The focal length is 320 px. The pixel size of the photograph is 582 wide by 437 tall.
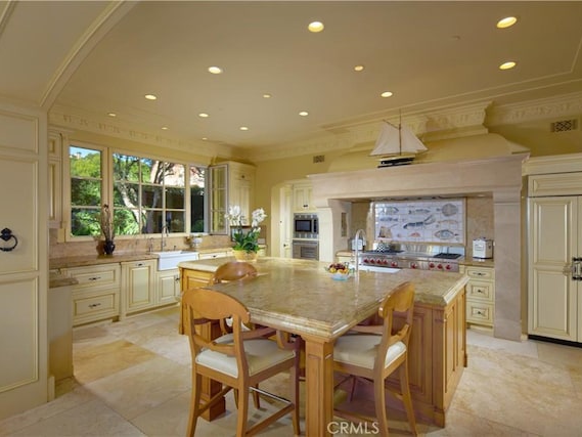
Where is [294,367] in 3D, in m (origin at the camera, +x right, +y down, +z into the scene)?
(0.02, 0.90, 1.94)

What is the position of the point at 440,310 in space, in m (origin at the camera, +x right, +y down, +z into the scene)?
(0.96, 0.59, 2.06)

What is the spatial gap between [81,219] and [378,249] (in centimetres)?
438

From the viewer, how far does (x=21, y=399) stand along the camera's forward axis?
2.26 meters

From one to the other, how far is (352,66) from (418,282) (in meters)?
2.11

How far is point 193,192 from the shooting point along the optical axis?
6.08 m

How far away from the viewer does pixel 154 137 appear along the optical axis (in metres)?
5.34

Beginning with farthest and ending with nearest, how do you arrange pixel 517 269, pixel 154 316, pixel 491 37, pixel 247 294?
pixel 154 316 → pixel 517 269 → pixel 491 37 → pixel 247 294

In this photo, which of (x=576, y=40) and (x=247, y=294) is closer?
(x=247, y=294)

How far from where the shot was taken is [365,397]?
2.40 meters

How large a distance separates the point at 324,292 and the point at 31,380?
2.19 metres

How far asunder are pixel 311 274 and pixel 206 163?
4.23 m

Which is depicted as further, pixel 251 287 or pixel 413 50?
pixel 413 50

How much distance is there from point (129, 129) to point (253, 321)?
4450mm

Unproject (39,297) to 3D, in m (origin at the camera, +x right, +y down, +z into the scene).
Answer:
(-1.81, 0.57, 2.32)

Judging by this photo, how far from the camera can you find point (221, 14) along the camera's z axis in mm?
2303

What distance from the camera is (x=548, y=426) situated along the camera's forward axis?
2093mm

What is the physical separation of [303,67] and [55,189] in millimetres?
3381

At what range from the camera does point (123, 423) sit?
216 centimetres

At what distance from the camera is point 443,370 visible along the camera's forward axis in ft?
6.78

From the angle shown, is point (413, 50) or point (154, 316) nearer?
point (413, 50)

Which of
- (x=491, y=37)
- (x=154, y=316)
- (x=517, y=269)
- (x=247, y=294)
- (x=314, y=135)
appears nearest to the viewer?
(x=247, y=294)

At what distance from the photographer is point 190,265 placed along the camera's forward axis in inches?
134
